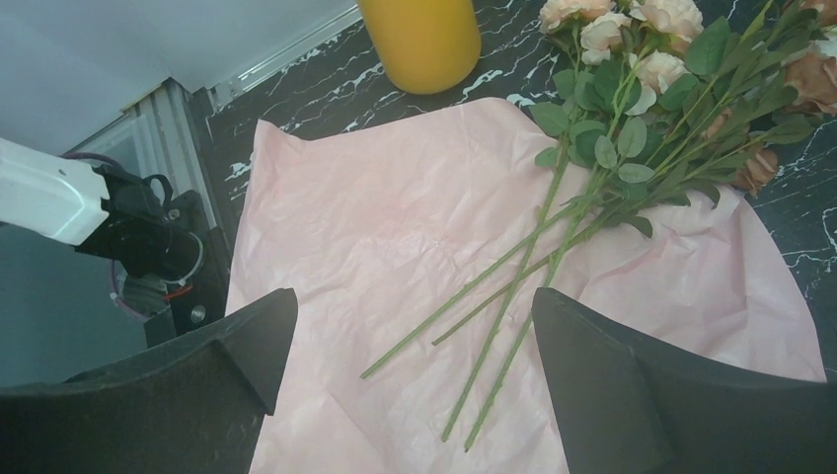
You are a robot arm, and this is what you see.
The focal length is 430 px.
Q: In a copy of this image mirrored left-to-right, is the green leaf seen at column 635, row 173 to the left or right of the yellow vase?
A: left
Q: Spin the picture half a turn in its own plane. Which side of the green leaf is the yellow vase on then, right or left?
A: right
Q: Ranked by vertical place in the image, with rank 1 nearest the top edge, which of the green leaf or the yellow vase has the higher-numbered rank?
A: the green leaf
